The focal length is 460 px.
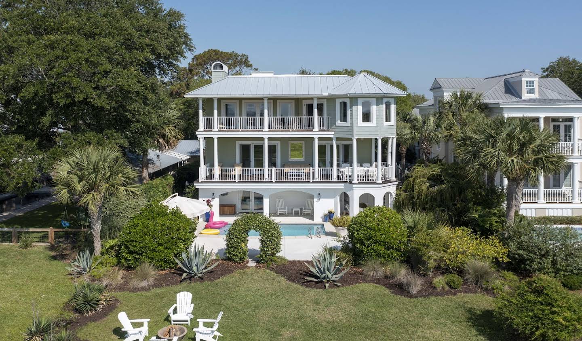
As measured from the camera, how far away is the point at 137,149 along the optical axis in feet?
81.4

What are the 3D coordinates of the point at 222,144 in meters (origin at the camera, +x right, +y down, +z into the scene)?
(-4.16, -1.60, 28.17)

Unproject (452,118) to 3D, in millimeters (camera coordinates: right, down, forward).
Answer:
(8590, -2767, 24594)

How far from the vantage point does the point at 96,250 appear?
670 inches

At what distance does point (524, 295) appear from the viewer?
11.3 m

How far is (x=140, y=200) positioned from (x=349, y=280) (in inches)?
420

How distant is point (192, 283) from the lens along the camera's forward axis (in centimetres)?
1534

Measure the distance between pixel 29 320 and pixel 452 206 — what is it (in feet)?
55.0

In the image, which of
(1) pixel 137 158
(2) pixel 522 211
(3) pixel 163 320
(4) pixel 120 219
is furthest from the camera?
(1) pixel 137 158

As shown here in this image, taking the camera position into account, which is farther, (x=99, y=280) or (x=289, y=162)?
(x=289, y=162)

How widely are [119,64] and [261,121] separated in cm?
863

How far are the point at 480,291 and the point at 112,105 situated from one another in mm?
17284

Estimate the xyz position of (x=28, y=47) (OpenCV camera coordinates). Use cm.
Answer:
(-1118, -524, 1977)

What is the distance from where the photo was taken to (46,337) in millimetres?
10742

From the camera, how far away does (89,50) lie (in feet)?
67.8

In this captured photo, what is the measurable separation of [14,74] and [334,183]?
52.4 feet

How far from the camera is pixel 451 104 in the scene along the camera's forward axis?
2552 cm

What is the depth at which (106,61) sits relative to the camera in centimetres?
2081

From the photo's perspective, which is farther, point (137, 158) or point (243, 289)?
point (137, 158)

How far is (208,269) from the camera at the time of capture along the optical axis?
16.0 metres

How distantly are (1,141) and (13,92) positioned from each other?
8.29ft

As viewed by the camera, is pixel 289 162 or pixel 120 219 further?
pixel 289 162

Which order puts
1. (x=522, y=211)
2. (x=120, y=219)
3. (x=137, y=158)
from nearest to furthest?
(x=120, y=219) < (x=522, y=211) < (x=137, y=158)
